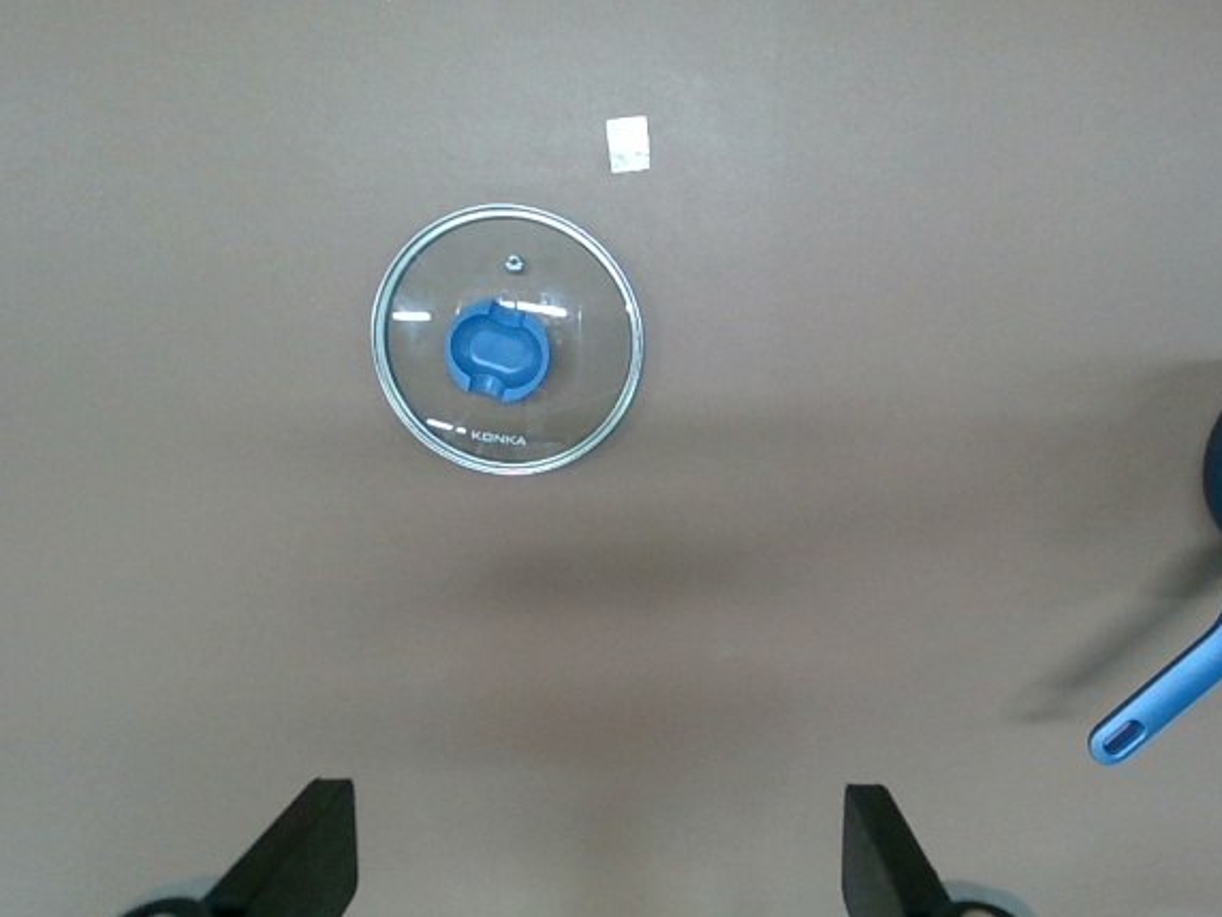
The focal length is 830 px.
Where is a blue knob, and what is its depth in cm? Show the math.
Location: (494, 343)
Opposite edges: (447, 334), (549, 367)
Span in the image = sqrt((549 - 447)^2 + (367 - 334)^2) = 107 px
Physical span: about 6.3 cm
Distance = focal length * physical span / span in the image = 830 * 6.3 / 107 = 48.9 cm
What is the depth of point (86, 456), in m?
0.539
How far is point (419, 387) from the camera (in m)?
0.536
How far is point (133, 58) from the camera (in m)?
0.474
